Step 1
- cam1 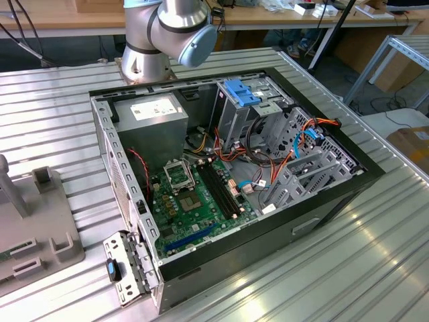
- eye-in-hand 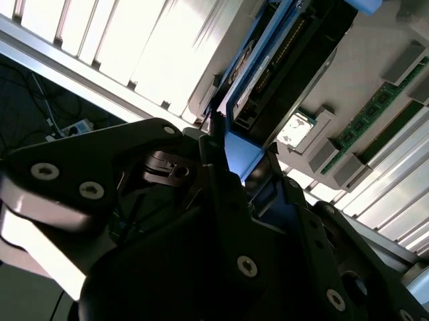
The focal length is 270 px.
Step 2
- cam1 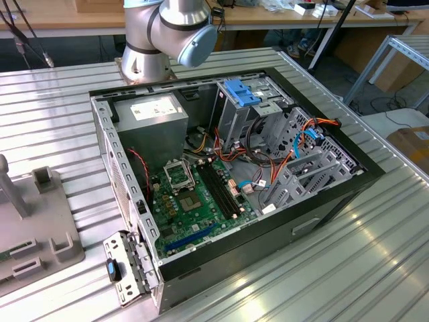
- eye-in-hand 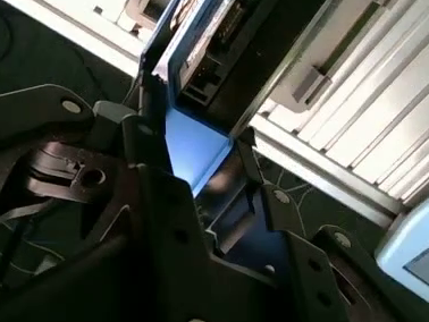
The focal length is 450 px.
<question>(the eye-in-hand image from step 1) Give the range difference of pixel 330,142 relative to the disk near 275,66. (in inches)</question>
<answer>About 6.3 inches further away.</answer>
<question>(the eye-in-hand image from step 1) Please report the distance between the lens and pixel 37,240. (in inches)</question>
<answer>It's 2.5 inches away.</answer>
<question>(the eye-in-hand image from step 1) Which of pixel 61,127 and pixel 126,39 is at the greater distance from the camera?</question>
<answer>The farther one is pixel 61,127.</answer>
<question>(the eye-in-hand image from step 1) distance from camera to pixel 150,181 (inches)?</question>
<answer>It's about 4.1 inches away.</answer>
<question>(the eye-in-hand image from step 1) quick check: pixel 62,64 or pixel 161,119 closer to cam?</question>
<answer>Going with pixel 161,119.</answer>
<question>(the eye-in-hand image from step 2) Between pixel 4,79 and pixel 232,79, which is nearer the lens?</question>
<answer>Pixel 232,79 is in front.</answer>
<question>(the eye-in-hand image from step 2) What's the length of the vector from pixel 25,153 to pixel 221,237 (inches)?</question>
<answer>approx 2.3 inches</answer>
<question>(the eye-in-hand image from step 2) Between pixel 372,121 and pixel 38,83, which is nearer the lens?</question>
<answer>It's pixel 372,121.</answer>
